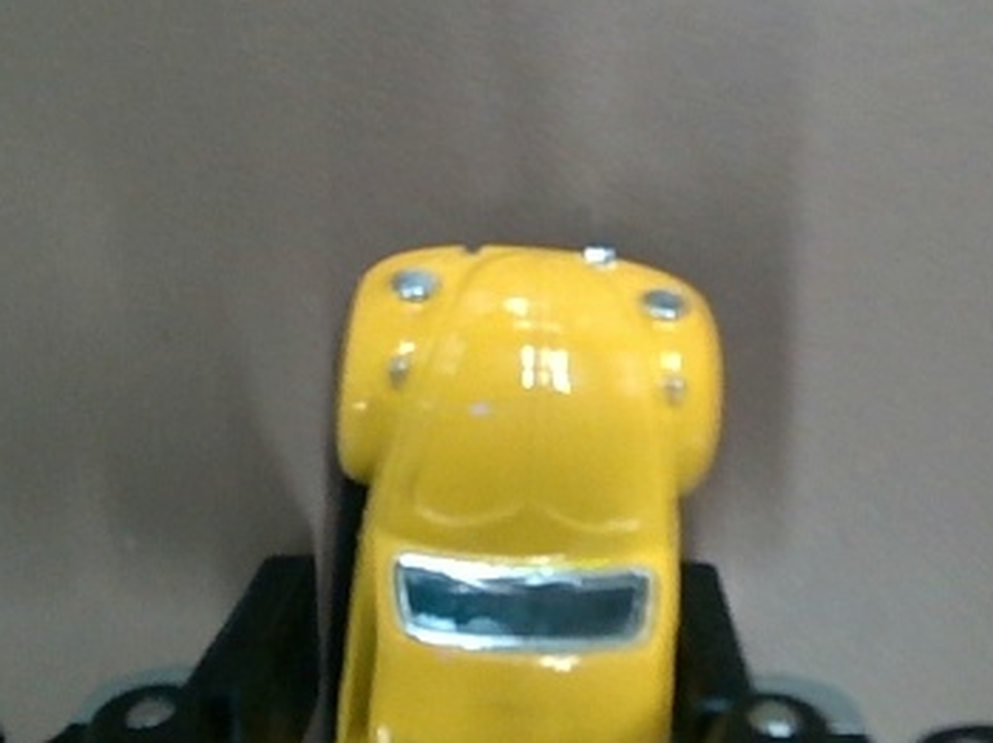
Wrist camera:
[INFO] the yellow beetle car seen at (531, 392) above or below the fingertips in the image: Above.
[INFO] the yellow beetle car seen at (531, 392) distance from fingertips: 0.060 m.
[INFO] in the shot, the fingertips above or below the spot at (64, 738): Above.
